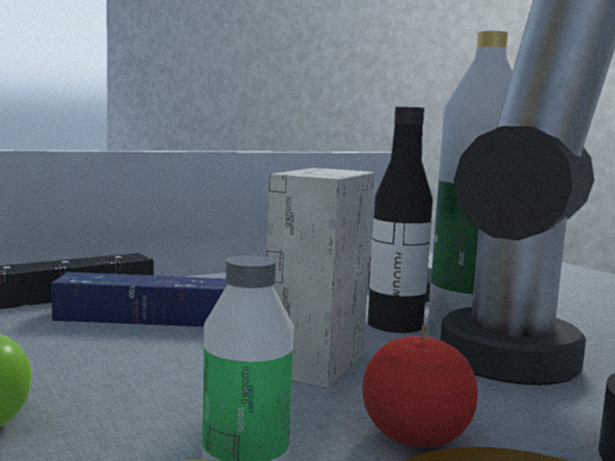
**Could you tell me how far apart the bottle located at (247, 367) and the spot at pixel (45, 201) really are in cm?**
74.6

**Could you tell me how far apart the spot at pixel (72, 220) and the box located at (322, 265) really are in cm?**
64.2

**Could you tell me how far apart the spot at pixel (183, 303) and the spot at pixel (375, 382) really are in cm?**
29.6

**Could you tell me how far apart the spot at pixel (481, 228) and the spot at pixel (172, 418) really are in cm?**
29.9

